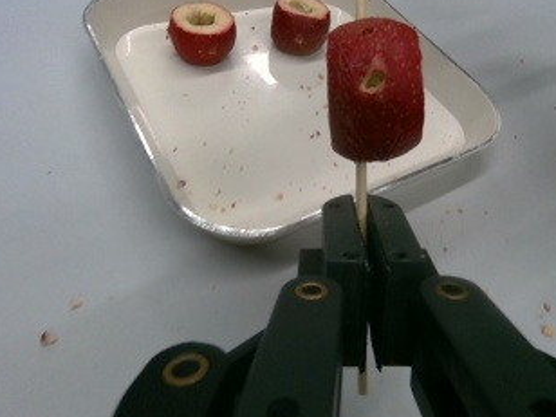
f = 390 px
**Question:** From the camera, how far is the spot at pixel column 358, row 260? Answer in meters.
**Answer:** 0.075

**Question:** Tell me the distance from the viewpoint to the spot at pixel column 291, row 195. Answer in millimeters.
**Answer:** 149

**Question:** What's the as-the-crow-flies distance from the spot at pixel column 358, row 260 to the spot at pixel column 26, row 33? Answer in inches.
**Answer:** 7.7

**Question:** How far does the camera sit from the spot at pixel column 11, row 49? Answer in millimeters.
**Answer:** 183

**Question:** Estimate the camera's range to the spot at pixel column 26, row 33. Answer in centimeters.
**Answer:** 19.0

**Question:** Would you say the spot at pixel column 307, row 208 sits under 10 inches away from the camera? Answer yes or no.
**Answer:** yes

